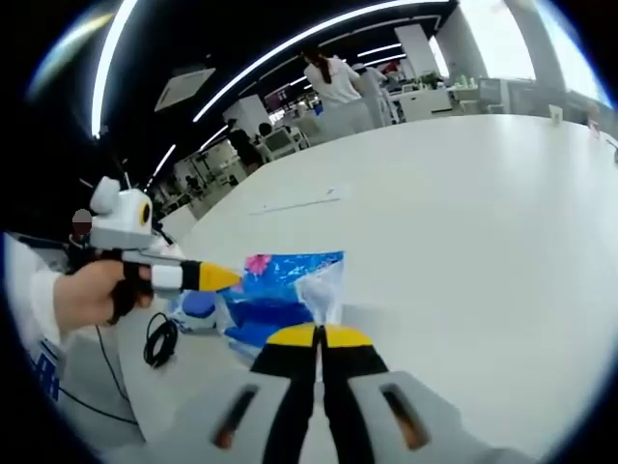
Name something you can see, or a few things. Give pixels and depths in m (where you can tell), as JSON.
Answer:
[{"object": "black cable", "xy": [154, 337]}, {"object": "pack", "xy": [280, 295], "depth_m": 0.141}]

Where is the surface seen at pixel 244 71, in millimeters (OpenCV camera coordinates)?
(-1558, -3499, 3038)

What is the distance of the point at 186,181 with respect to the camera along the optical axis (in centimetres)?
457.4

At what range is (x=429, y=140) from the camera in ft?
1.526

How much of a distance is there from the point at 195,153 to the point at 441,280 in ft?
19.963

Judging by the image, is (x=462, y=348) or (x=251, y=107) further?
(x=251, y=107)

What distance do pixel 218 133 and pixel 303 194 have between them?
5.882 meters

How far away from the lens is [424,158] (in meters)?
0.389

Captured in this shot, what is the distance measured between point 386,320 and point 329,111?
52.94 inches

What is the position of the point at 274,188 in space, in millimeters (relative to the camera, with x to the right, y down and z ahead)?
(-141, -151, 638)

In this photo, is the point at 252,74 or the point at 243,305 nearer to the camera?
the point at 243,305

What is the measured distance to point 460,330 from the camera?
0.125m

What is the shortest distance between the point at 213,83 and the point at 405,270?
4.919m

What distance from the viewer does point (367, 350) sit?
81mm

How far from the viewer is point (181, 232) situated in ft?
6.187

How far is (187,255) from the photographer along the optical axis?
0.538 m

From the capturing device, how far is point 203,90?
9.882 ft

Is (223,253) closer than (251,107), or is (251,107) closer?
(223,253)
